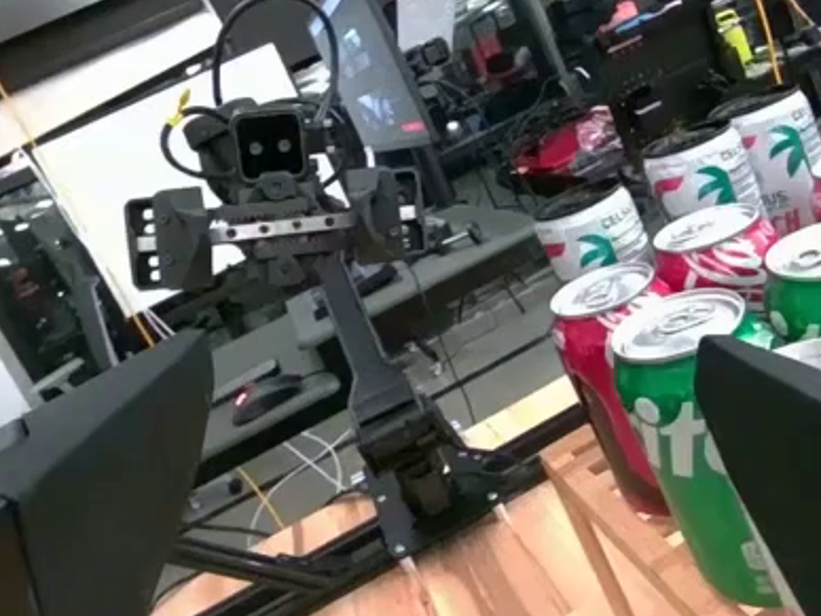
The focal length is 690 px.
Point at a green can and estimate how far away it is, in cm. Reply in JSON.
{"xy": [654, 339], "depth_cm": 27.6}
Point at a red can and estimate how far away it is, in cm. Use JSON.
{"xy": [597, 297], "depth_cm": 34.0}
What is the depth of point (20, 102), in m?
3.203
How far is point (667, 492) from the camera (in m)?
0.284
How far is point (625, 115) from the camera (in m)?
2.372
